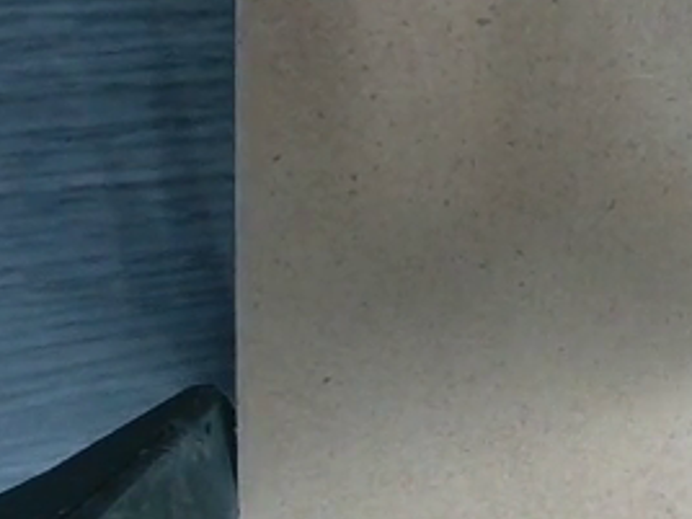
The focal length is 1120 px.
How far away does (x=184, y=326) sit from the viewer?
15.4 centimetres

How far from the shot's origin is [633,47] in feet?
0.404

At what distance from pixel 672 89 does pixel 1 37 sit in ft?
0.241

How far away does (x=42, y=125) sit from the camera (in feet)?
0.442

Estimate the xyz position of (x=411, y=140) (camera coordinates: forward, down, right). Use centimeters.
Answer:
(12.8, -1.3, 0.8)

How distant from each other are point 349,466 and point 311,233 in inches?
1.55

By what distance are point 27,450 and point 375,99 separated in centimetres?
7.2

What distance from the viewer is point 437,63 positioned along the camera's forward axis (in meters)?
0.123

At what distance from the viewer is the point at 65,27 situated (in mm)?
129

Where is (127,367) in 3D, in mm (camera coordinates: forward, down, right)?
(156, 14, -28)

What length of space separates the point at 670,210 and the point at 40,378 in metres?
0.084

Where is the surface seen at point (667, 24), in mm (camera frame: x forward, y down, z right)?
(122, -27, 36)

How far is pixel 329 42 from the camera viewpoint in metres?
0.121

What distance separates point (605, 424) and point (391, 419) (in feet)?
0.106

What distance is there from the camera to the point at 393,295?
0.140 meters

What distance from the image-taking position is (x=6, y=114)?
134mm

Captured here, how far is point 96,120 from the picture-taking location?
135 millimetres
